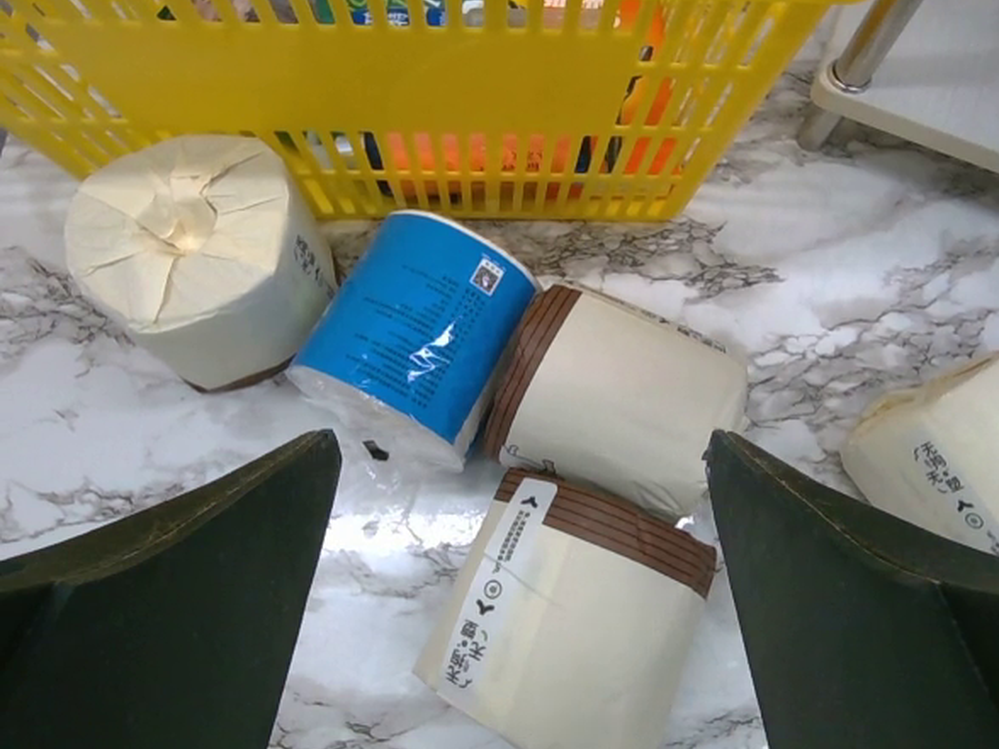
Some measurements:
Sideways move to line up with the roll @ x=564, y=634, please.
0.013 m right

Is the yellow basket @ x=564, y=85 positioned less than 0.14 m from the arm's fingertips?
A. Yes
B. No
B

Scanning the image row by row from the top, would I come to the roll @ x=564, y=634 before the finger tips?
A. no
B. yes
A

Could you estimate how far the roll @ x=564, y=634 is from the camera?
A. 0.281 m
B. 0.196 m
A

